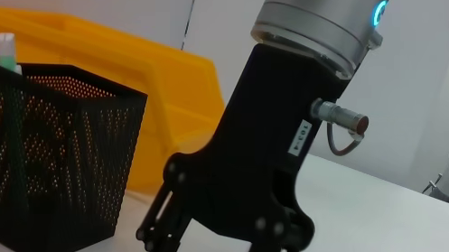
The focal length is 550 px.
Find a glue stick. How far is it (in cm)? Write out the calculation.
Position in the image: (6, 47)
Edges: (4, 33), (6, 67)
Apparent span = sqrt((6 - 4)^2 + (67 - 33)^2) = 34 px
True span ≈ 2.1 cm
Depth = focal length * true span / apparent span = 550 * 2.1 / 34 = 34.0 cm
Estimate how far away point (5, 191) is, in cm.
34.8
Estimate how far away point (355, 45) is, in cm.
25.7
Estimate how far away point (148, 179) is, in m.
0.49
